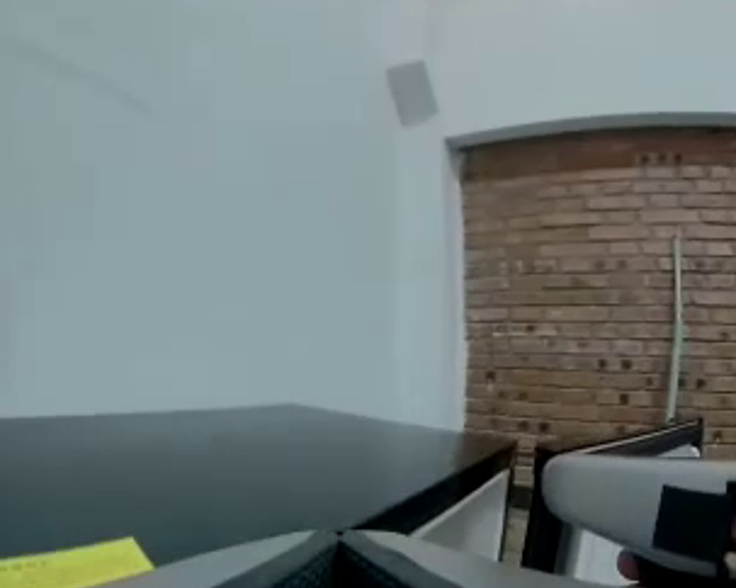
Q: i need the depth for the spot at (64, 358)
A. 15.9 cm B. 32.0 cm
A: B
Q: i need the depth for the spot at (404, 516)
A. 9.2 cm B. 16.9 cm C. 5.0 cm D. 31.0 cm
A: B
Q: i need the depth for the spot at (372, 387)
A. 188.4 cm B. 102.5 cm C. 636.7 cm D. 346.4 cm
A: B
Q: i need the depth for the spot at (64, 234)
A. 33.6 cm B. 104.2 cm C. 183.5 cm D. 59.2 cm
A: A
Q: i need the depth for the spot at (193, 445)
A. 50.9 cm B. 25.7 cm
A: B
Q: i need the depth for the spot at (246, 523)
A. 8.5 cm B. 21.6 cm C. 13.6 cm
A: C
